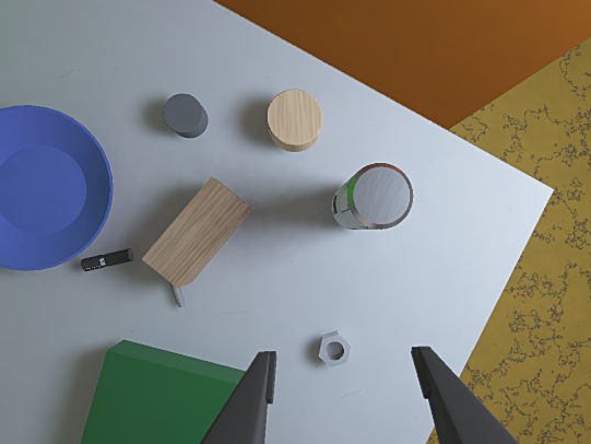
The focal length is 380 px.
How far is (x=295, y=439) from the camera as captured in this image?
42.0 centimetres

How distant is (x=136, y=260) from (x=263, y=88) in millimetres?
239

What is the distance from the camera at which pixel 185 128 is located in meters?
0.402

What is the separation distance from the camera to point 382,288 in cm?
42.4

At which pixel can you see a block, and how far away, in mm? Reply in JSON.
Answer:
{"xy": [197, 233], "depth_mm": 375}

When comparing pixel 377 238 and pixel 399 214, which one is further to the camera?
pixel 377 238

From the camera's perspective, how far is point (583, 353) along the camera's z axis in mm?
1056

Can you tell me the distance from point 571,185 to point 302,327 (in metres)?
1.057

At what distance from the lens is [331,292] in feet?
1.391

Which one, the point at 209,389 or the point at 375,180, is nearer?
the point at 375,180

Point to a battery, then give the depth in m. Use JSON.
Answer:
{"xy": [107, 259], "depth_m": 0.410}

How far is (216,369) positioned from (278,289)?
0.106 meters

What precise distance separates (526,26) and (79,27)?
0.636 m

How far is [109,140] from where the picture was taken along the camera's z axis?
42.7 centimetres

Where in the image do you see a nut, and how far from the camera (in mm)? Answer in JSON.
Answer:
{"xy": [339, 357], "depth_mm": 411}

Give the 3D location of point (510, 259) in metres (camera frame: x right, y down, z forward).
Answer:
(0.252, 0.044, 0.426)

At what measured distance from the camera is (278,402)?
1.380 feet

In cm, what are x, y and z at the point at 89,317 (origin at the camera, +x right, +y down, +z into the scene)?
(-22.5, 10.5, 42.2)

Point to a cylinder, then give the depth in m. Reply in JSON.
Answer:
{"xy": [294, 120], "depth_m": 0.392}

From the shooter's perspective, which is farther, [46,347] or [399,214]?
[46,347]

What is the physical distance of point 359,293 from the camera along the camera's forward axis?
42.4 centimetres

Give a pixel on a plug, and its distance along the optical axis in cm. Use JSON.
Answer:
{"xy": [177, 295], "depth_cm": 41.5}

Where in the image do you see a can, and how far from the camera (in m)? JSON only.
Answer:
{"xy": [374, 198], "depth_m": 0.292}
